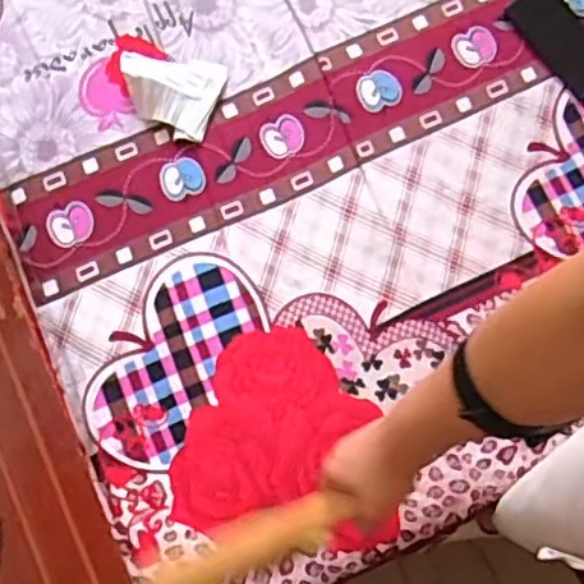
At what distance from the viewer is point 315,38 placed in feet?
3.352

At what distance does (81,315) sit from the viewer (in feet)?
3.046

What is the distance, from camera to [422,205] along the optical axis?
3.217ft

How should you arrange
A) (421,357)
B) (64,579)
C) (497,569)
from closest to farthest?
1. (64,579)
2. (421,357)
3. (497,569)

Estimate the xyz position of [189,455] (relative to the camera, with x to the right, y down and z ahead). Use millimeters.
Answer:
(-122, 194, 894)

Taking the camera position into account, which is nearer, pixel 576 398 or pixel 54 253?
pixel 576 398

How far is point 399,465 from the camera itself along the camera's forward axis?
0.596m

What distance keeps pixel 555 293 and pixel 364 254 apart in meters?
0.546

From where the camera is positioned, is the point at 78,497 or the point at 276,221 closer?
the point at 78,497

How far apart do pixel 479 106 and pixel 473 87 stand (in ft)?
0.098

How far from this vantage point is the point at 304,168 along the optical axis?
991mm

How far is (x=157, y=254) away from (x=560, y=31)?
62.2 cm

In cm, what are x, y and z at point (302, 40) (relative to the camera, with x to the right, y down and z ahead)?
(1.4, -34.2, 102.2)

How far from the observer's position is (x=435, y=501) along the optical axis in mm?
912

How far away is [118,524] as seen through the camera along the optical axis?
0.866 m

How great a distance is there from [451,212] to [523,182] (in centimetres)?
10.5

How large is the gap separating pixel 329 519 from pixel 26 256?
20.31 inches

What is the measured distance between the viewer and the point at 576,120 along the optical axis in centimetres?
101.8

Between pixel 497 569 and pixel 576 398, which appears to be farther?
pixel 497 569

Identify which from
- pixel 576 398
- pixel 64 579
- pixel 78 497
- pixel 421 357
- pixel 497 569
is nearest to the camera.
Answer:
pixel 576 398

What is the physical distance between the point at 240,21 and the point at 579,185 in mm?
504

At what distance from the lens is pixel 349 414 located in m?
0.925

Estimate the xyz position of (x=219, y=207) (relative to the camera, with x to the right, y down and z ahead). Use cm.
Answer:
(-9.4, -10.9, 97.2)
